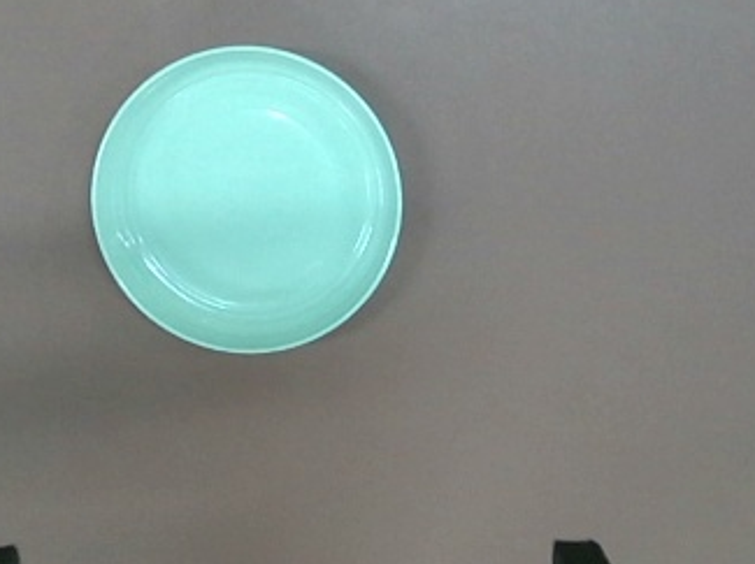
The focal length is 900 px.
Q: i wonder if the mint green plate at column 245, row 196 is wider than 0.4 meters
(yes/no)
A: no
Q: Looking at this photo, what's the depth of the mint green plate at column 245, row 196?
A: I'd estimate 23.4 inches.
